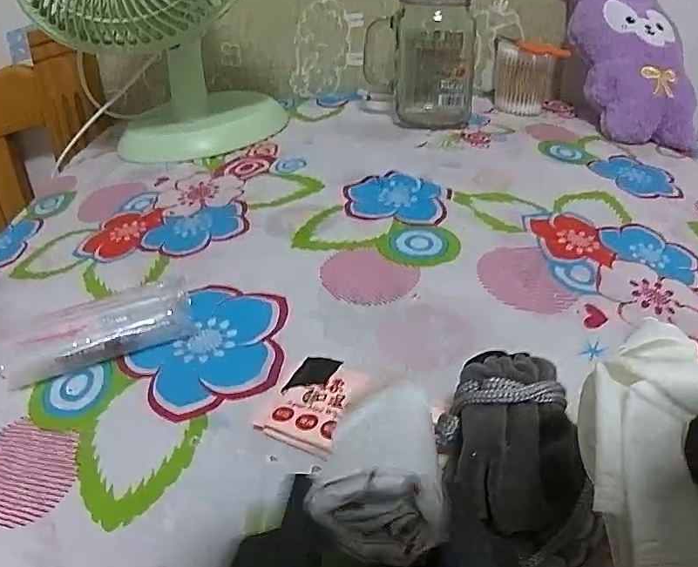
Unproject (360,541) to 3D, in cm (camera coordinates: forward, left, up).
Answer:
(10.1, -0.2, -5.3)

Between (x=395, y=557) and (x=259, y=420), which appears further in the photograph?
(x=259, y=420)

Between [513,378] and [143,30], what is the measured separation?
37.9cm

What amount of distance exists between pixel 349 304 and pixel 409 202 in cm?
12.3

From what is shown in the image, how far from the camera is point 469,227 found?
1.089 ft

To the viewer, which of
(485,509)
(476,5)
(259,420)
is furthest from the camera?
(476,5)

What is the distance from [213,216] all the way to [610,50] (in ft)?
1.410

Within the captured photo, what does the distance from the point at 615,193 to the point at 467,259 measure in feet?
0.568

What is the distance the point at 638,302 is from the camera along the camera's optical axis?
0.870ft

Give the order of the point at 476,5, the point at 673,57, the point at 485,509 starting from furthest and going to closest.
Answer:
the point at 476,5
the point at 673,57
the point at 485,509

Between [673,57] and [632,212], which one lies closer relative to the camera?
[632,212]

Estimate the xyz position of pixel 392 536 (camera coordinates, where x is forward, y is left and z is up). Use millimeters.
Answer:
(100, -9, -51)

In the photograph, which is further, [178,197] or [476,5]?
[476,5]

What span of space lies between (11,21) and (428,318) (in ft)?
2.086

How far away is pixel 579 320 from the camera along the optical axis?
0.833 ft

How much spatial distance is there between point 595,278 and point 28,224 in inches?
16.51

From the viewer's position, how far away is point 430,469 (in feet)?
0.347

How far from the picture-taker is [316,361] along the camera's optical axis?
0.227 meters

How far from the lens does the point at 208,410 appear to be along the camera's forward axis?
21.5 cm

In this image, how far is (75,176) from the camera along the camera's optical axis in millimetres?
461

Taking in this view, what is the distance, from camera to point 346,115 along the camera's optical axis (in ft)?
1.777

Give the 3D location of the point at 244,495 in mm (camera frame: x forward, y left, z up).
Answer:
(180, 38, -75)

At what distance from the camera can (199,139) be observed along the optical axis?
0.458 metres
